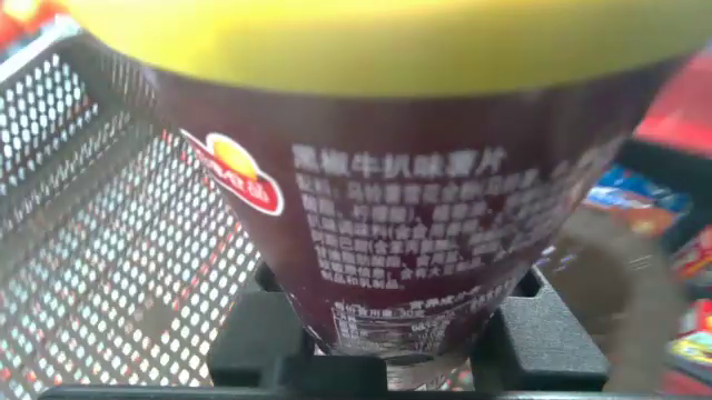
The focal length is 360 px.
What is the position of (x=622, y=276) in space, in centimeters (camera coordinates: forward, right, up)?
(19.0, 14.0, -3.8)

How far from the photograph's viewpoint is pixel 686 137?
0.190 meters

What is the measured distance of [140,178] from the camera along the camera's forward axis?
346 mm

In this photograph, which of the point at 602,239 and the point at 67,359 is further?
the point at 67,359

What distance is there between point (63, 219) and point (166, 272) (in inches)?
5.09

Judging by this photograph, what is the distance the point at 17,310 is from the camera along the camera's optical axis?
1.026ft

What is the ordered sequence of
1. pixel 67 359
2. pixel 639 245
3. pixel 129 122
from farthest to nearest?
pixel 129 122, pixel 67 359, pixel 639 245

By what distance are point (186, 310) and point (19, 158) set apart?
23.4 centimetres

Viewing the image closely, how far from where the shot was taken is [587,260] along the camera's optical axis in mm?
201

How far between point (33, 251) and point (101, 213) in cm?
6.9

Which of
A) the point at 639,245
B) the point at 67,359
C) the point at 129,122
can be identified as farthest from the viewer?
the point at 129,122

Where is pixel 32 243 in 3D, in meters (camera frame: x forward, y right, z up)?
(0.337, -0.299, -0.038)

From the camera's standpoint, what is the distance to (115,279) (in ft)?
1.017

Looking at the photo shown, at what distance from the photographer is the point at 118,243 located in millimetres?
323

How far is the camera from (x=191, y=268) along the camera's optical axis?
0.302 m

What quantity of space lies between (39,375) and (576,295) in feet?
1.300

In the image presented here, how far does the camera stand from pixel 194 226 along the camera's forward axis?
317 mm

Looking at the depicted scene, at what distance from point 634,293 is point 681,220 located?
355mm

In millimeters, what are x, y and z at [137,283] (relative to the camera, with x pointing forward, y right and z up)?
(305, -182, -68)

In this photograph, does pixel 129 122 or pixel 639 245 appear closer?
pixel 639 245

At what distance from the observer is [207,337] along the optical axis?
0.908ft

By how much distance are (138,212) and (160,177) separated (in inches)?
1.49

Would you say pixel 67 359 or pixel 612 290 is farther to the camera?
pixel 67 359
